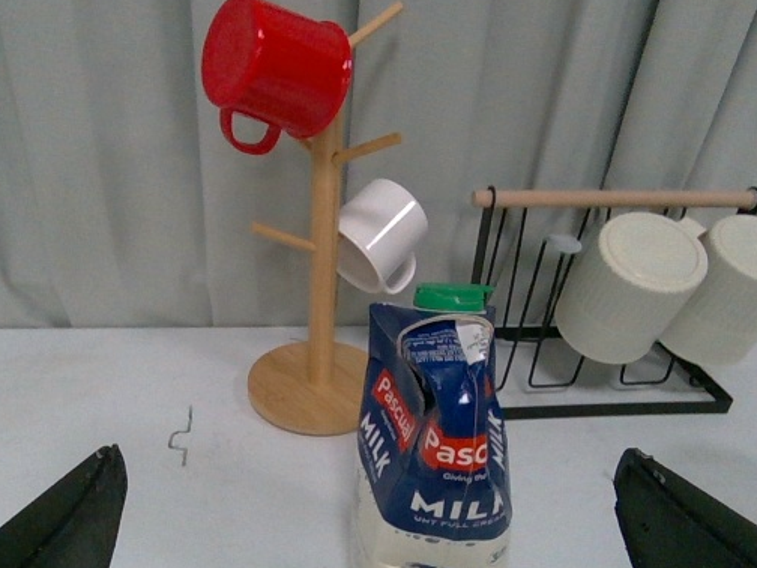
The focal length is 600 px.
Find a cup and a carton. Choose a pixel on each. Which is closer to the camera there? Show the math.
Cup: at (383, 223), depth ≈ 45.8 cm
Carton: at (433, 504), depth ≈ 24.7 cm
Depths: 24.7 < 45.8
Answer: carton
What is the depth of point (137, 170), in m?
0.502
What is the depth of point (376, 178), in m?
0.514
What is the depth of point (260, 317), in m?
0.609
